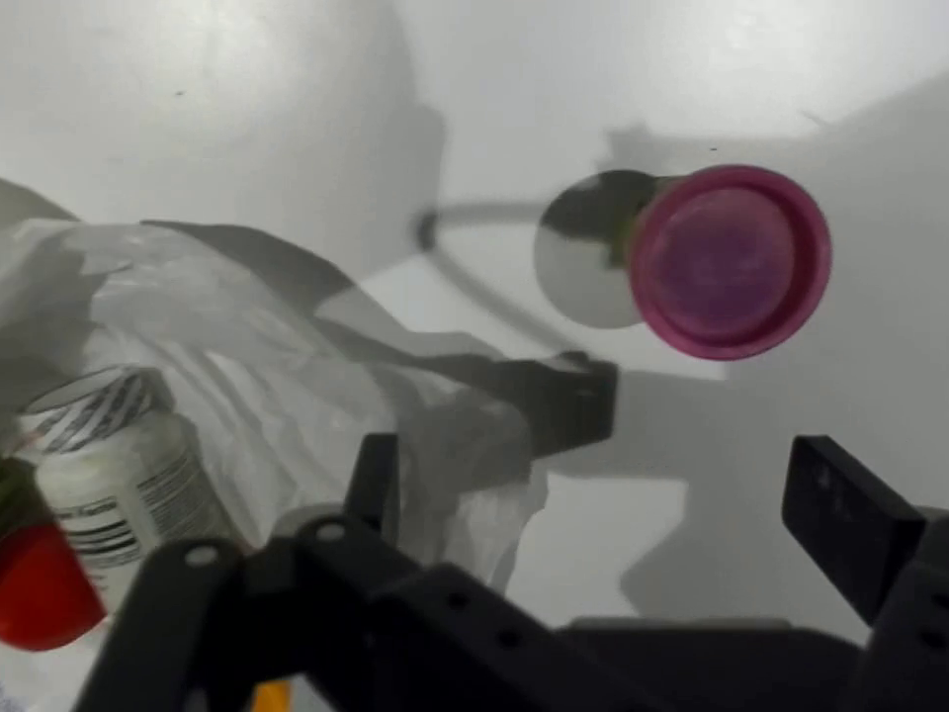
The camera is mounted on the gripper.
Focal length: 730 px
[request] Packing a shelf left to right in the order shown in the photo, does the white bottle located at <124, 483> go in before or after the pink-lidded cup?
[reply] Before.
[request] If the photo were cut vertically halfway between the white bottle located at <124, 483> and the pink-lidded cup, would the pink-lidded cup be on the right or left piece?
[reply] Right.
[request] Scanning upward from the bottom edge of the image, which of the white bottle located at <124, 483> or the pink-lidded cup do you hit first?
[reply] The white bottle.
